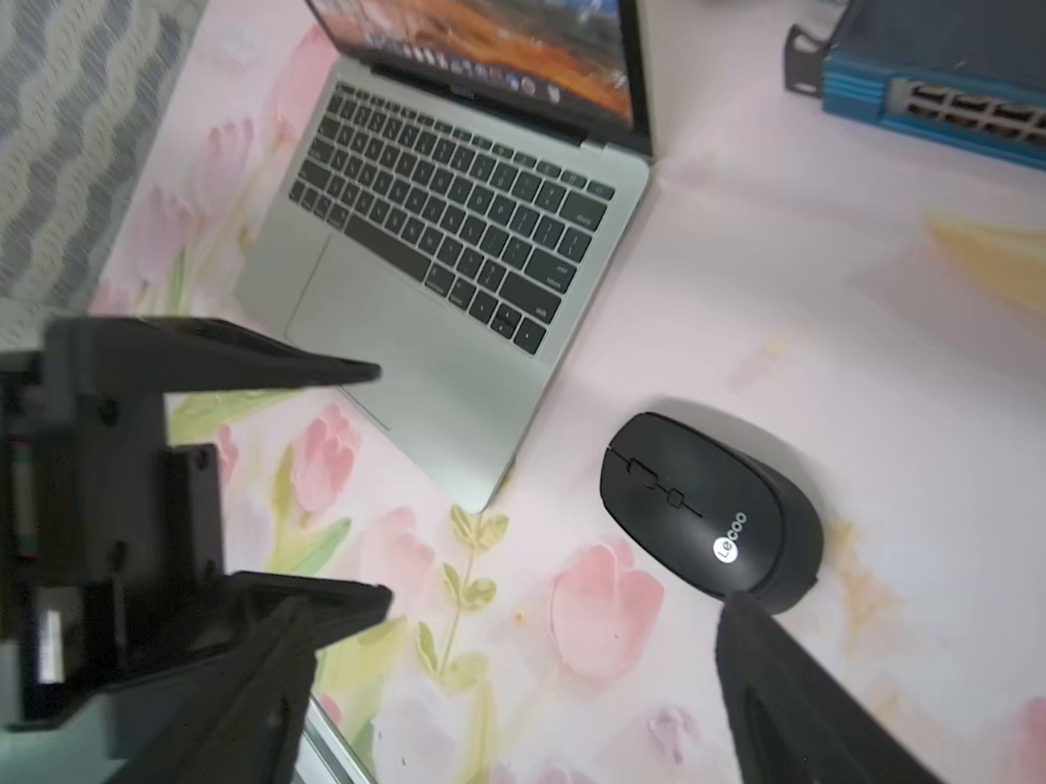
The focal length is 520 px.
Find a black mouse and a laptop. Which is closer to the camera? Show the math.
Black mouse: pixel (706, 508), depth ≈ 22.6 cm
Laptop: pixel (464, 186), depth ≈ 35.0 cm
Compare the depths: 22.6 < 35.0
Closer to the camera: black mouse
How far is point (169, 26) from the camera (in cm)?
62.2
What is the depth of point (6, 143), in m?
0.550
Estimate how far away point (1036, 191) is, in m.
0.212
